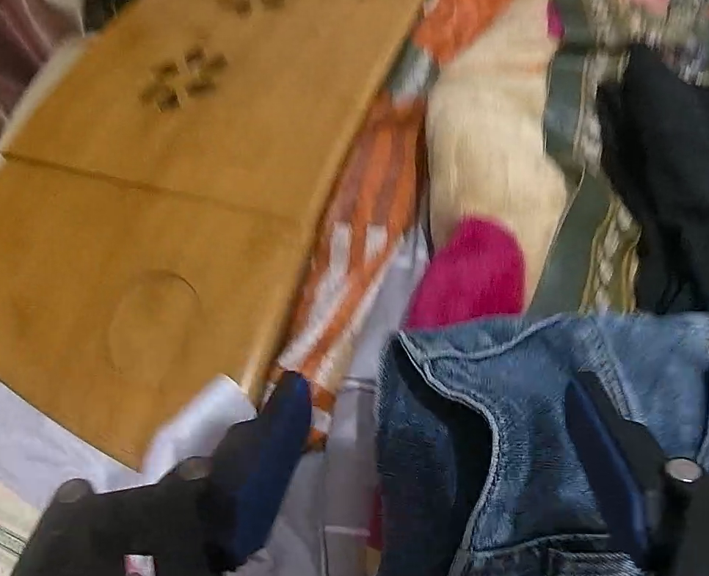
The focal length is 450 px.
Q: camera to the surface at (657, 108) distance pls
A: 8.1 inches.
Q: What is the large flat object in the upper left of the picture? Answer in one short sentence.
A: It is a wooden board or tray with cut-out slots.
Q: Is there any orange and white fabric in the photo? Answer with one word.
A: Yes
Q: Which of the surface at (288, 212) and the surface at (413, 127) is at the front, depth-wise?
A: The surface at (288, 212).
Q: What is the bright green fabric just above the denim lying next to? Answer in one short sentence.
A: The bright fabric just above the denim is pink, not green, and it lies next to cream-coloured fabric.
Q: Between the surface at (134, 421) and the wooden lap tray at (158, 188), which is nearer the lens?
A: The surface at (134, 421).
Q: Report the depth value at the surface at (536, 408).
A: 5.0 inches.
